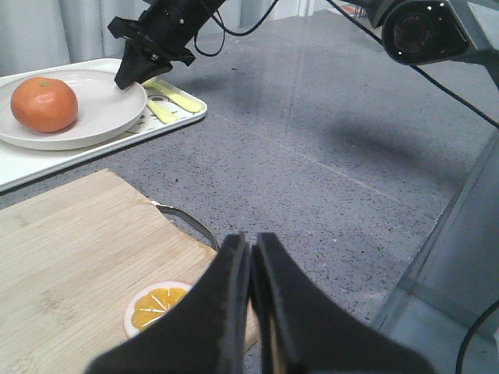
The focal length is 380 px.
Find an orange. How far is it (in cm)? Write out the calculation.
Location: (44, 103)
Edges: (44, 77), (44, 132)
Size in the image = 132 − 77 = 55 px
True size ≈ 6.6 cm
Depth = focal length × true size / size in the image = 380 × 6.6 / 55 = 45.6 cm
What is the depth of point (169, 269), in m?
0.31
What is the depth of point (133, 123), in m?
0.50
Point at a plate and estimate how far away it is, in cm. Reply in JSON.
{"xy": [110, 109], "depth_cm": 54.9}
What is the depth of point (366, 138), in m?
0.56
